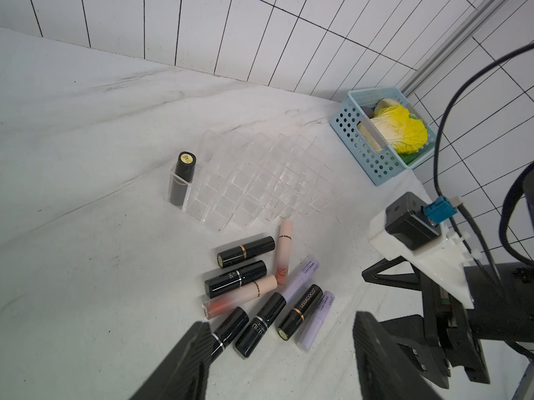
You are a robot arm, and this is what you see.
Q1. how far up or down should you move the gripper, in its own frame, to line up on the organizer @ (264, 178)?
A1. 5.3 centimetres down.

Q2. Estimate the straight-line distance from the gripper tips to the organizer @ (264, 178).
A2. About 30.0 centimetres.

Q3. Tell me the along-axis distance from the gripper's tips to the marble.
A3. About 10.6 centimetres.

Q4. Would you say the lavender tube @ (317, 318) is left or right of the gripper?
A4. Right.

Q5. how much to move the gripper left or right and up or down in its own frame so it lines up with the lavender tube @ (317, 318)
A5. 6.3 centimetres right, 17.7 centimetres down.

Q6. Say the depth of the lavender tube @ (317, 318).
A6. About 29.8 centimetres.

